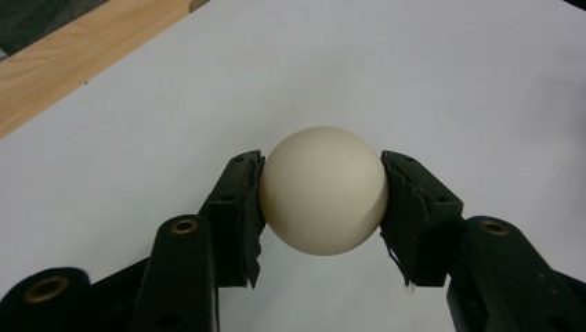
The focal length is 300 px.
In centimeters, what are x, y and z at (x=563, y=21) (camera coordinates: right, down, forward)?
(28.5, -15.1, 31.2)

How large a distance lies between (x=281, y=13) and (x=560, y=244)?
296mm

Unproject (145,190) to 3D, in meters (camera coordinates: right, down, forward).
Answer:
(-0.100, 0.017, 0.205)

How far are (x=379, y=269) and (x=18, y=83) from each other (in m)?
0.336

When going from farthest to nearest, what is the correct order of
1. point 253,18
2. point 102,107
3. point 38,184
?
point 253,18, point 102,107, point 38,184

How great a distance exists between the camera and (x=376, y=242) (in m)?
0.200

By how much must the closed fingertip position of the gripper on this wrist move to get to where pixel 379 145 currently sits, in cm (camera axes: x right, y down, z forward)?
(5.8, -2.2, 12.1)

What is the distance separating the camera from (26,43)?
3.443 feet

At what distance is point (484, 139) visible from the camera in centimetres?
24.3

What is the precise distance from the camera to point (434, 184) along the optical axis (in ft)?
0.261

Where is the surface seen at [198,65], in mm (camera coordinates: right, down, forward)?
(-80, -85, 255)

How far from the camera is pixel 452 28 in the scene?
0.297 meters

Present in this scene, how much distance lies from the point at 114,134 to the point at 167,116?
1.59 inches

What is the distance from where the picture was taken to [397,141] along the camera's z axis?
0.773 ft

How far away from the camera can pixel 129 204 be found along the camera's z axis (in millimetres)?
200

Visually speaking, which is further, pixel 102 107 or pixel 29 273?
pixel 102 107

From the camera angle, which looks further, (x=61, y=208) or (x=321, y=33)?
(x=321, y=33)

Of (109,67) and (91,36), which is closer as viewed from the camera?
(109,67)

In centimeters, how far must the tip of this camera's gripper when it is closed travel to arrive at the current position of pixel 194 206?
12.0

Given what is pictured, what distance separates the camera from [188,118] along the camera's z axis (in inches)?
9.12

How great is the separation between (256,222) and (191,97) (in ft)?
0.599

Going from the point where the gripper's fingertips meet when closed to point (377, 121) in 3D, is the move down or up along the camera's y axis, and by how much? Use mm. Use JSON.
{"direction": "up", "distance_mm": 43}

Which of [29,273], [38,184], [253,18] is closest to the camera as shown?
[29,273]

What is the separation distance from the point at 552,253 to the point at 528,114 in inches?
4.74

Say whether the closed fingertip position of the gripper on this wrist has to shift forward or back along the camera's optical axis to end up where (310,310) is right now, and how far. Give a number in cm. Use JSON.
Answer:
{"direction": "forward", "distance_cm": 6.8}

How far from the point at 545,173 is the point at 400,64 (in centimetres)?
14.6

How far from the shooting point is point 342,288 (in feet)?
0.613
